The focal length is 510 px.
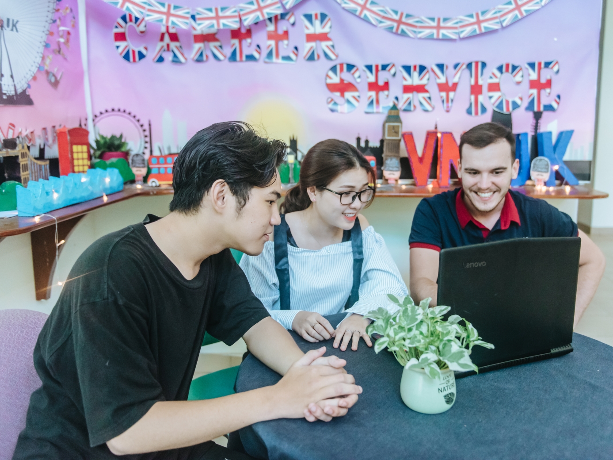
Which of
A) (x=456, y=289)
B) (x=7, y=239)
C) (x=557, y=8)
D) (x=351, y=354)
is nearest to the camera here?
(x=456, y=289)

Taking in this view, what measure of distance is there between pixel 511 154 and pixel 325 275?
3.05 feet

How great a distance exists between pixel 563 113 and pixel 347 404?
335 centimetres

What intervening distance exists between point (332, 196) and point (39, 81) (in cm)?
217

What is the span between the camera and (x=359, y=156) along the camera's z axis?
2.04 metres

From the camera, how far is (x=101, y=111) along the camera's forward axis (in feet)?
12.6

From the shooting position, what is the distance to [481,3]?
3.59m

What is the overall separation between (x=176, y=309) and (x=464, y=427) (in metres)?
0.69

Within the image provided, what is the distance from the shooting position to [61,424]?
1125 millimetres

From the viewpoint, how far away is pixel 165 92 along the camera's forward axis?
382 centimetres

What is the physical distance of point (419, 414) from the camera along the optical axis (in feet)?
3.51

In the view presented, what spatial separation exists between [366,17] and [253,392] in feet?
10.4

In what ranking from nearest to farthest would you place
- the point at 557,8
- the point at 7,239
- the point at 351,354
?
the point at 351,354, the point at 7,239, the point at 557,8

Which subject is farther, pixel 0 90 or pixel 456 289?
pixel 0 90

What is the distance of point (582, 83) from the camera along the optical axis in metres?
3.60

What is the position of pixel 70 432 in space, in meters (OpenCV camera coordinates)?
(-0.50, 0.43, 1.13)

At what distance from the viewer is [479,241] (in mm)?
2100

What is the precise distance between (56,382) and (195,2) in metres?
3.22

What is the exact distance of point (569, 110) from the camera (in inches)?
143

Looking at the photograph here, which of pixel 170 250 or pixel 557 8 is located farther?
pixel 557 8

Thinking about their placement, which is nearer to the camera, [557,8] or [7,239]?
[7,239]

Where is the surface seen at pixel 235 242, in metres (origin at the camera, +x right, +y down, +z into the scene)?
(-0.18, 0.03, 1.28)

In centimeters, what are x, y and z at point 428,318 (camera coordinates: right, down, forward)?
(26, 19, 107)
